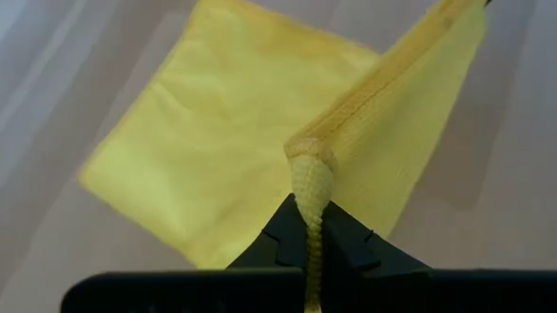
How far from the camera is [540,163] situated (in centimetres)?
21.1

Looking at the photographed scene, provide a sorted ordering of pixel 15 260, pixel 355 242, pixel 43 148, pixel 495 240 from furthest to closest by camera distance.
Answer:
1. pixel 43 148
2. pixel 15 260
3. pixel 495 240
4. pixel 355 242

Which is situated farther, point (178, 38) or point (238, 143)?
point (178, 38)

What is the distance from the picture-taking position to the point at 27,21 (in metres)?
0.291

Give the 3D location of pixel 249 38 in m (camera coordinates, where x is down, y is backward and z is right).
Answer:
(-0.096, -0.249, -0.024)

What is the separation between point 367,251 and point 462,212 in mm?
176

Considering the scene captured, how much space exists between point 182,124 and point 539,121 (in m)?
0.260

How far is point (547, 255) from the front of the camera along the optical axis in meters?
0.194

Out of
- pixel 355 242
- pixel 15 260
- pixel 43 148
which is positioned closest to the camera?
pixel 355 242

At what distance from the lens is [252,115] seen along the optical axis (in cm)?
23.1

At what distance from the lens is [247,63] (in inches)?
9.57

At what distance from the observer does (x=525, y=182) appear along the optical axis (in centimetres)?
20.8

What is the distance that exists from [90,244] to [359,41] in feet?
0.854

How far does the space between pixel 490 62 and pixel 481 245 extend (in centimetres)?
13.9

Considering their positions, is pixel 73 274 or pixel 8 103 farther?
pixel 8 103

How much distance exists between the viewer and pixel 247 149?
0.224 metres

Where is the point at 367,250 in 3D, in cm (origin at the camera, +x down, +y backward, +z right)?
(2.0, -6.6, 1.9)

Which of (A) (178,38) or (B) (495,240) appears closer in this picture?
(B) (495,240)

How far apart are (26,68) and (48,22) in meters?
0.051

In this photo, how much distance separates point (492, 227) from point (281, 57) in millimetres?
191

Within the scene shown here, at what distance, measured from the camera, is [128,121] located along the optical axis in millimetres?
248

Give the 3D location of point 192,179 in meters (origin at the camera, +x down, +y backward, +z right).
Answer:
(0.016, -0.221, -0.062)

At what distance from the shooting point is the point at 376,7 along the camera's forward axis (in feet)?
0.850
